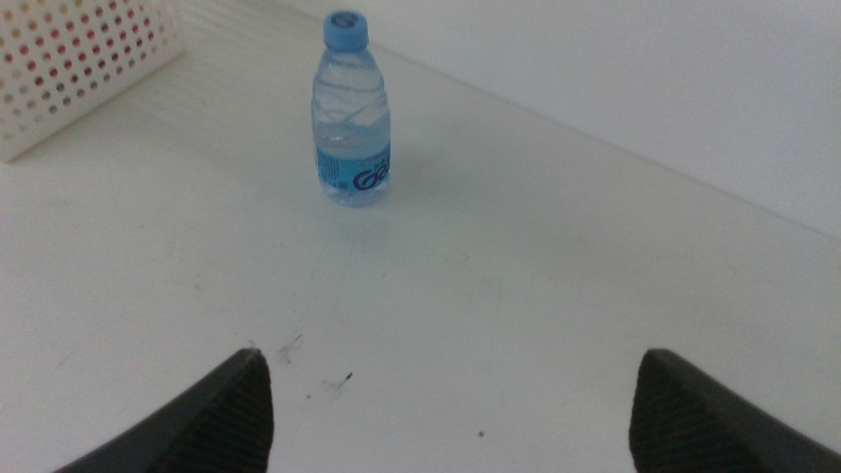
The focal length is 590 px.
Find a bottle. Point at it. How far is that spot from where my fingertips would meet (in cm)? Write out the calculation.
Where the fingertips would meet: pixel (447, 399), depth ~ 11.9 cm
Bottle: pixel (351, 112), depth ~ 46.1 cm
Forward = object depth - fingertip depth = 46.1 - 11.9 = 34.2 cm
Right of the fingertips ~ -5.4 cm
Down from the fingertips ~ -13.1 cm
Distance = sqrt(forward**2 + right**2 + down**2) = sqrt(34.2**2 + (-5.4)**2 + (-13.1)**2) = 37.0 cm
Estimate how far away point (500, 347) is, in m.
0.461
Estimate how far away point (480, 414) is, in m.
0.422
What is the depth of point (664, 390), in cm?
10.4
